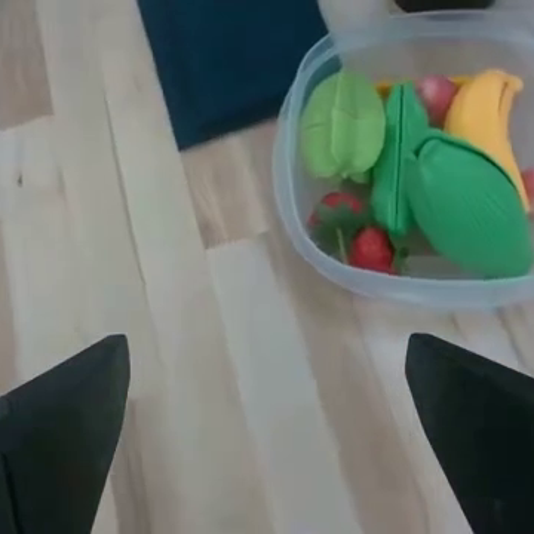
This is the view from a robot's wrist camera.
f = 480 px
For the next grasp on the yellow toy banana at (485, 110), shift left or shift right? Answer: Right.
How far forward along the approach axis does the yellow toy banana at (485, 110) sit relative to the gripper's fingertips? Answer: 19.4cm.
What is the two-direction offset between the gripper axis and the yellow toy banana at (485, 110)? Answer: 13.9cm to the right; 4.5cm up.
